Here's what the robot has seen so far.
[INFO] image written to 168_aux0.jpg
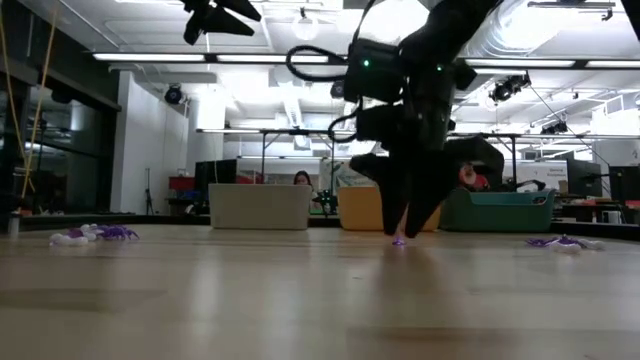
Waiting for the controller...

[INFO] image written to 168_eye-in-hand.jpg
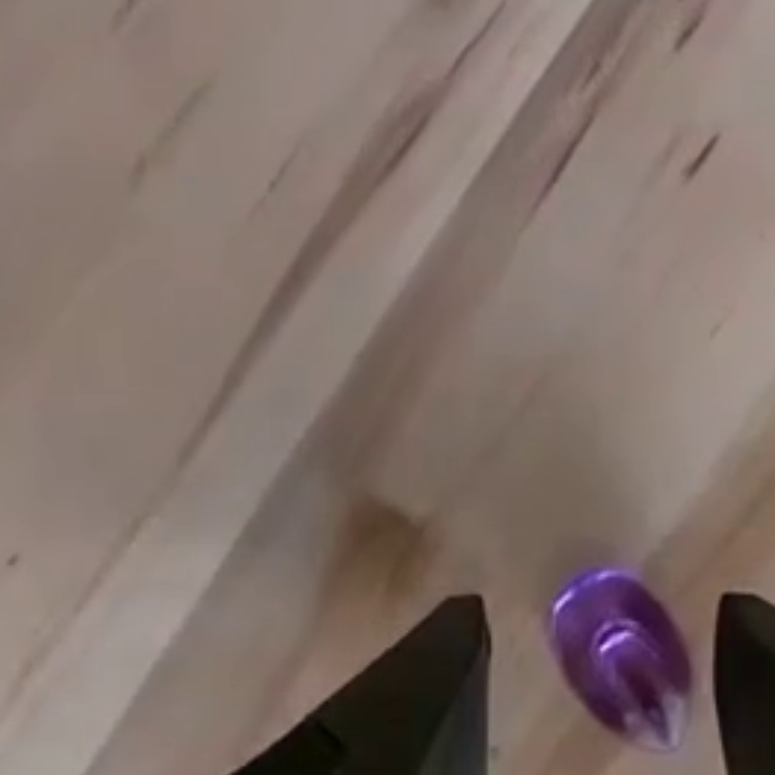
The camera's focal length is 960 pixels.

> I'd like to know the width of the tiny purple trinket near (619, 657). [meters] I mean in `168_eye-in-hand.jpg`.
~0.015 m
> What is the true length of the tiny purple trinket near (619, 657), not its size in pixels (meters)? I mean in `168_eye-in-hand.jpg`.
~0.025 m
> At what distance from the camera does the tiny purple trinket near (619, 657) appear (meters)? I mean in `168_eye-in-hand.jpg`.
~0.119 m
